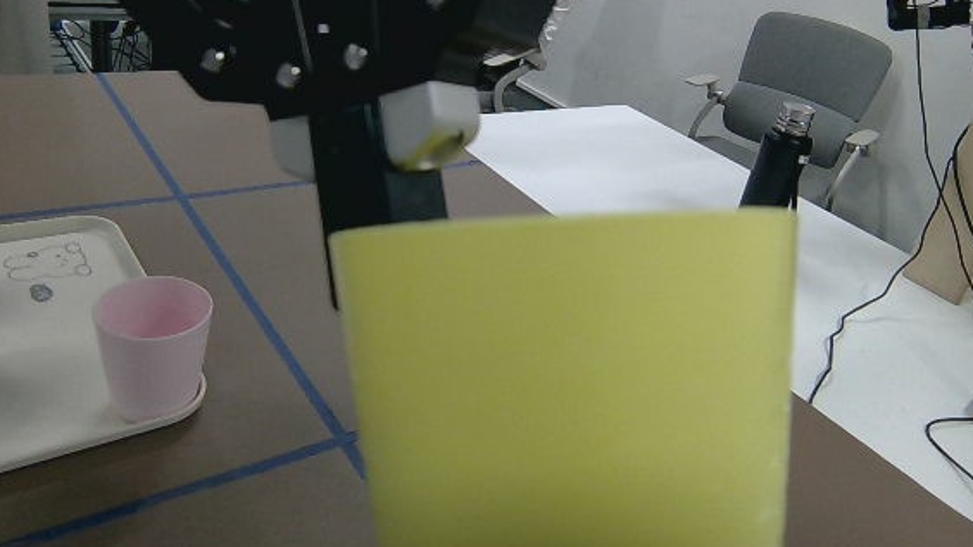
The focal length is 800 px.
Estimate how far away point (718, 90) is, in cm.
270.9
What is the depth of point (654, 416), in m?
0.144
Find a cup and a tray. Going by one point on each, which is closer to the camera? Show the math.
Cup: at (150, 320), depth ~ 58.1 cm
Tray: at (25, 282), depth ~ 68.2 cm
Comparison: 58.1 < 68.2
Answer: cup
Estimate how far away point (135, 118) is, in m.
1.022
